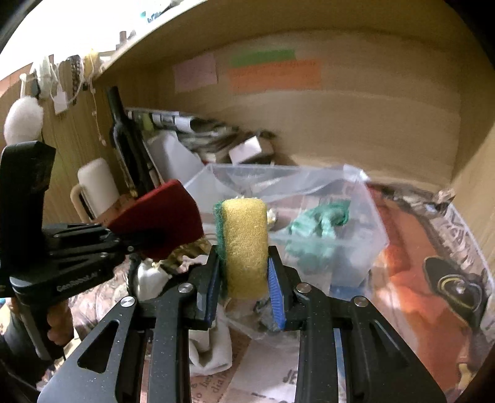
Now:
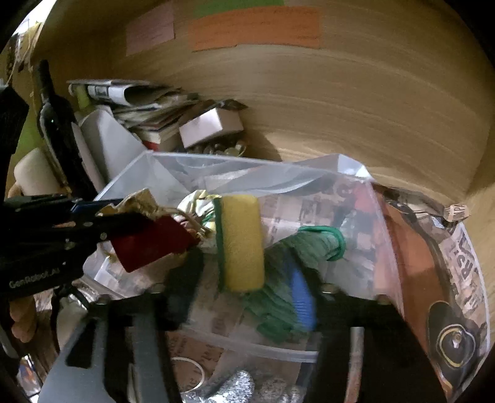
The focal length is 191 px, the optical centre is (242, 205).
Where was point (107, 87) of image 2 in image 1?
[173, 117]
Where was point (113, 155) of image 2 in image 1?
[177, 168]
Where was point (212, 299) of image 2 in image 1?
hidden
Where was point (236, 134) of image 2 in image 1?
[269, 156]
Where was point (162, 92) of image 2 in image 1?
[212, 124]
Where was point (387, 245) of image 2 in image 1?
[369, 203]
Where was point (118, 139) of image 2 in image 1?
[181, 156]
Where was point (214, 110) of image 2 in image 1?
[253, 138]
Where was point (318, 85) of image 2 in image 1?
[323, 116]
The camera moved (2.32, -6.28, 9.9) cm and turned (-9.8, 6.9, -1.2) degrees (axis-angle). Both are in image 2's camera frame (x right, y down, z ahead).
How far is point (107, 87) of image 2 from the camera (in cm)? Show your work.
Match in image 1: (173, 117)
Lens distortion: too large to triangulate
Estimated depth ≈ 18.6 cm
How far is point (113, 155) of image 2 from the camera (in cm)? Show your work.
Match in image 1: (177, 168)
Lens distortion: too large to triangulate
Estimated depth ≈ 23.6 cm
